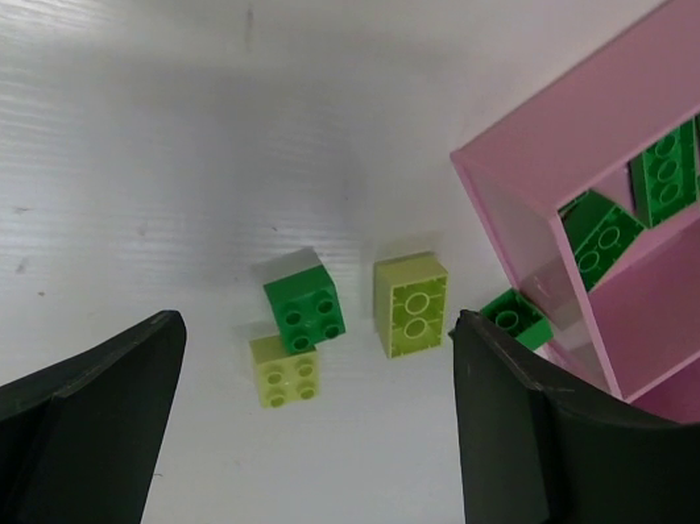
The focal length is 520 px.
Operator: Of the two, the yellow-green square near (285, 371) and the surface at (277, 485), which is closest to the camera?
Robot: The yellow-green square near (285, 371)
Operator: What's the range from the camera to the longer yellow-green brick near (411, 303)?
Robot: Approx. 26.2 centimeters
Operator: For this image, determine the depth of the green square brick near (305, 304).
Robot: Approx. 24.1 centimeters
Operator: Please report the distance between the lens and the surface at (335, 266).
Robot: Approx. 26.0 centimeters
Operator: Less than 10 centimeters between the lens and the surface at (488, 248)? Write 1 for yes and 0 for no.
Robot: 0
